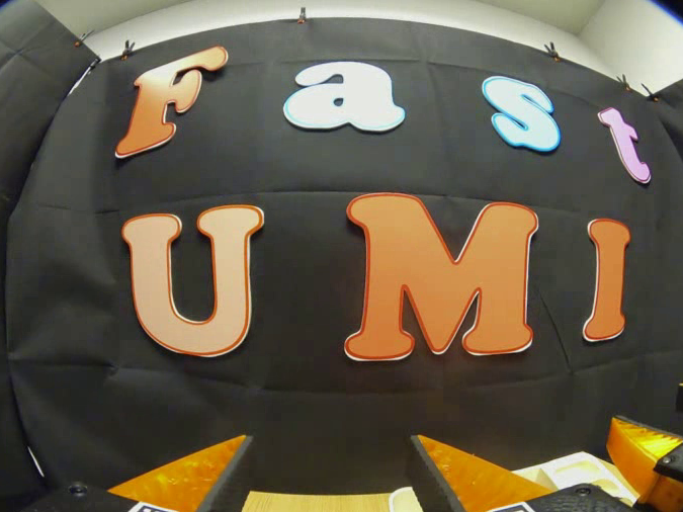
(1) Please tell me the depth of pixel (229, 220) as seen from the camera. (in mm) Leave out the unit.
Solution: 567
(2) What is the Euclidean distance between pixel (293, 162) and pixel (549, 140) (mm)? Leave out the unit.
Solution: 575
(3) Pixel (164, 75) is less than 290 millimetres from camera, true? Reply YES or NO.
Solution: NO
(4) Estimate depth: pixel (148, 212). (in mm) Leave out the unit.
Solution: 588
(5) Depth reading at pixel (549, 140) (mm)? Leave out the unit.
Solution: 591
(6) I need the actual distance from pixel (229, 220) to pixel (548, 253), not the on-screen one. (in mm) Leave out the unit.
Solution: 627
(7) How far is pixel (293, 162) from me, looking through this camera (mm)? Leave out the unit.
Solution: 581
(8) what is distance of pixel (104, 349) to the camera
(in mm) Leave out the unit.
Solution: 556
